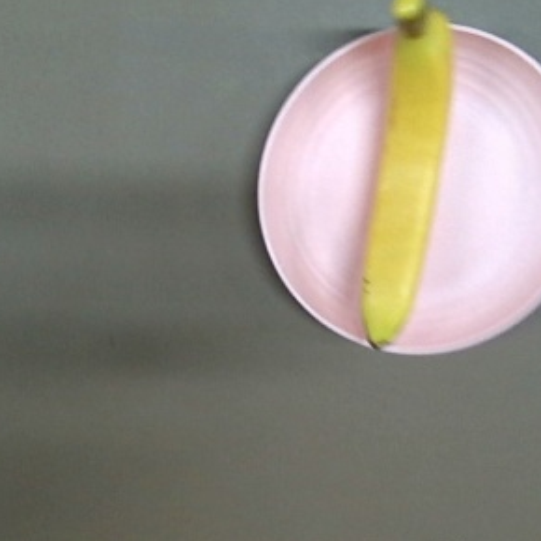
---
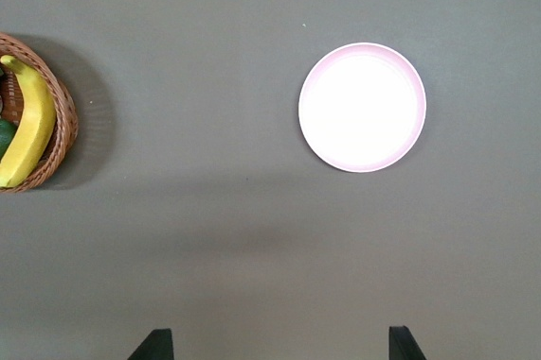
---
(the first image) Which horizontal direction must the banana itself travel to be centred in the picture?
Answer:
left
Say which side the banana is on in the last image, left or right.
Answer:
left
